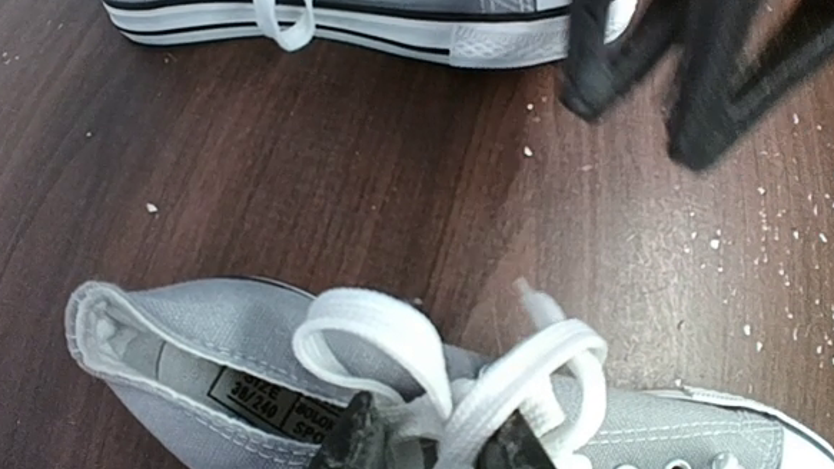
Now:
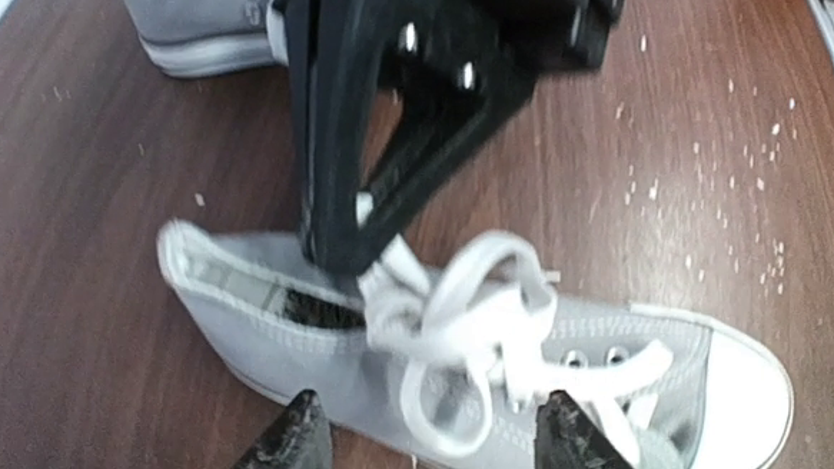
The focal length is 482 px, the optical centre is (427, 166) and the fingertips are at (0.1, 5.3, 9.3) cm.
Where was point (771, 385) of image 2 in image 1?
out of view
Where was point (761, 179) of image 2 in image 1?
[824, 231]
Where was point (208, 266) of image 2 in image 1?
[133, 336]
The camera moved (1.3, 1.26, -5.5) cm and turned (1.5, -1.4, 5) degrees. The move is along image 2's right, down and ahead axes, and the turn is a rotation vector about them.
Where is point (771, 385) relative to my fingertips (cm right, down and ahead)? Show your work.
Match in image 1: out of view, so can't triangulate
Depth by eye ≈ 14.4 cm
Right of the camera ≈ 13.7 cm
Down from the camera ≈ 8.7 cm
From the fingertips = (right, down, depth) - fingertips = (13.7, 8.7, 14.4) - (0.1, 5.3, 9.3) = (13.6, 3.4, 5.1) cm
Between the fingers? no
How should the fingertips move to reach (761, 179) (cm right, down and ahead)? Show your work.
Match in image 1: (824, 231)
Lens distortion: too large to triangulate
Depth by eye ≈ 23.4 cm
Right of the camera ≈ 19.5 cm
Down from the camera ≈ 0.7 cm
From the fingertips = (right, down, depth) - fingertips = (19.5, 0.7, 23.4) - (0.1, 5.3, 9.3) = (19.4, -4.6, 14.1) cm
Between the fingers? no
